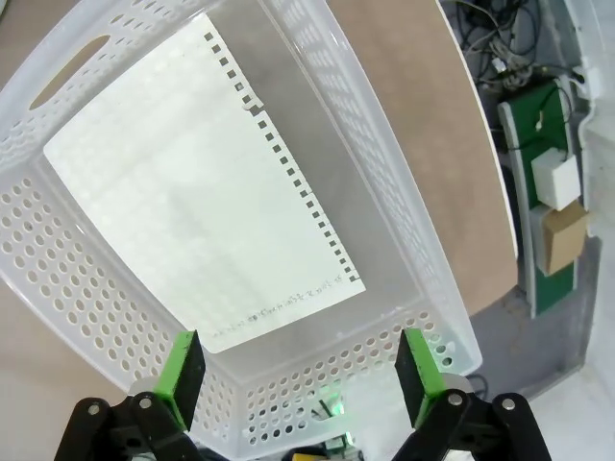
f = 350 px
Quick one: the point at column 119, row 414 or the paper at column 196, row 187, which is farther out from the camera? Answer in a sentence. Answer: Of the two, the paper at column 196, row 187 and the point at column 119, row 414, the farther is the paper at column 196, row 187.
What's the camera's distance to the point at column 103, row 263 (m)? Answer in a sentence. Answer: The estimated depth of the point at column 103, row 263 from the camera is 0.217 m.
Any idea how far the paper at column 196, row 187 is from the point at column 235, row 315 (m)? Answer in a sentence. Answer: A string stretched from the paper at column 196, row 187 to the point at column 235, row 315 would measure 0.105 m.
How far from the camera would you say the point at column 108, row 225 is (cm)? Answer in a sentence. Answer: The point at column 108, row 225 appears at a camera distance of 21.1 cm.
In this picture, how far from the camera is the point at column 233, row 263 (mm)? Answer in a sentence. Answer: Looking through the camera, the point at column 233, row 263 is about 235 mm away.
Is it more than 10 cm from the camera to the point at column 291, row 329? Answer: yes
